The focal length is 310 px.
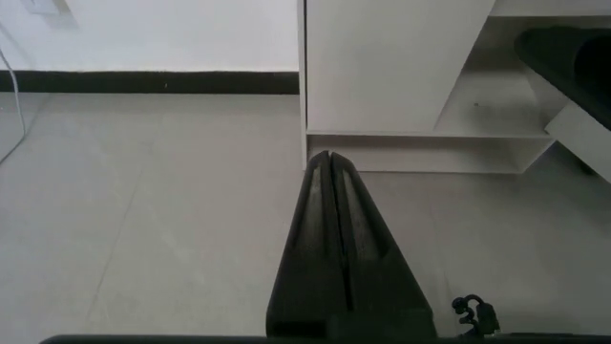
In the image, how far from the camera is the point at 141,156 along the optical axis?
2.655 ft

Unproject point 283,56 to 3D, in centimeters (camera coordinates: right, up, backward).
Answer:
(-5.1, 32.2, -83.4)

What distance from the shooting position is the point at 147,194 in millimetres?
754

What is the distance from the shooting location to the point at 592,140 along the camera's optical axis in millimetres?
598

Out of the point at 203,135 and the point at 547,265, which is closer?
the point at 547,265

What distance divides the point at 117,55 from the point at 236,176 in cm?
46.6

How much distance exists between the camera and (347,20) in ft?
1.51

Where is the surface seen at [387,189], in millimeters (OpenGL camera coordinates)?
(207, -32, -757)

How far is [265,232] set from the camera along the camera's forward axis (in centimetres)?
70.5

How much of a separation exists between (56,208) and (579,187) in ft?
4.19

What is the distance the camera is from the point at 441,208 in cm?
73.3

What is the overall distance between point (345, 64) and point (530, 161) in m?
0.55

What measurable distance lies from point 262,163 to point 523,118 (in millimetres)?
604

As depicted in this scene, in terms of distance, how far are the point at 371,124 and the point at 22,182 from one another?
2.844 feet

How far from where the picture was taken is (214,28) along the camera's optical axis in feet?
2.52

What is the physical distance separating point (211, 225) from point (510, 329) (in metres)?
0.65

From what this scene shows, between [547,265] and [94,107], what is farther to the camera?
[94,107]

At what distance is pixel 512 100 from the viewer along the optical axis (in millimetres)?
684

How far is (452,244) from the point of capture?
0.69 metres

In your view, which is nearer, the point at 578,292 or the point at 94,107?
the point at 578,292

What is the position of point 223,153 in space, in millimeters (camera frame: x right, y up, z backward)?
(-204, 61, -812)
